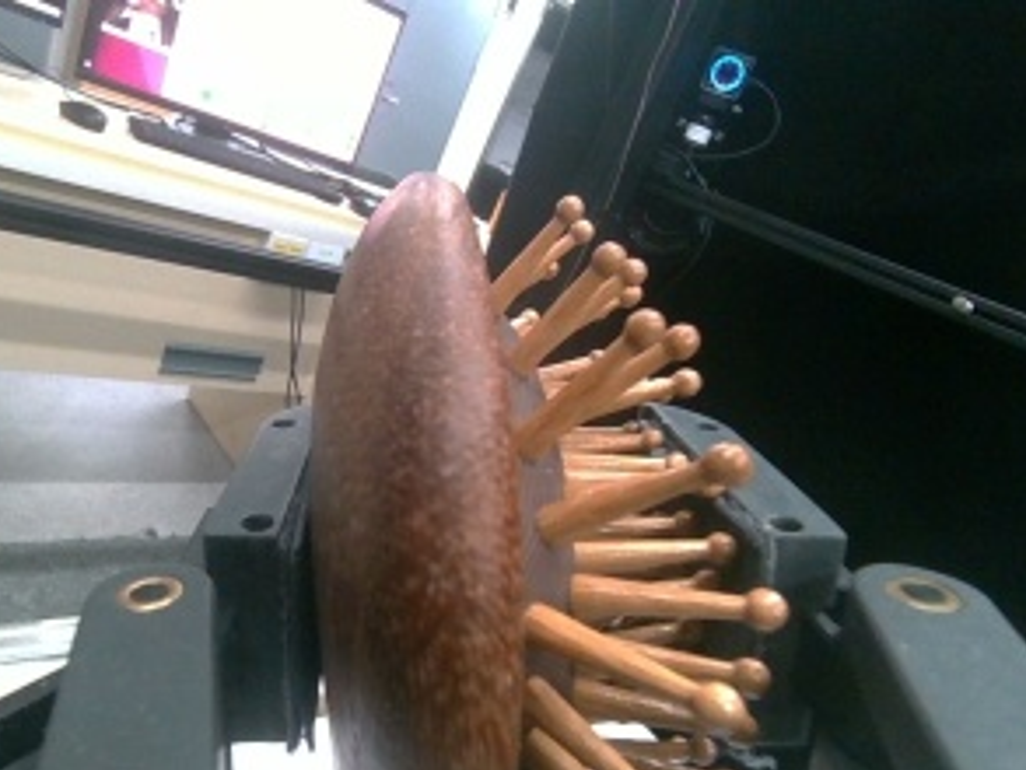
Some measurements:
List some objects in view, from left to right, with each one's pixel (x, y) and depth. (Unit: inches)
black computer mouse: [82, 113], 50.7 in
black keyboard: [148, 131], 54.9 in
computer monitor: [306, 78], 63.7 in

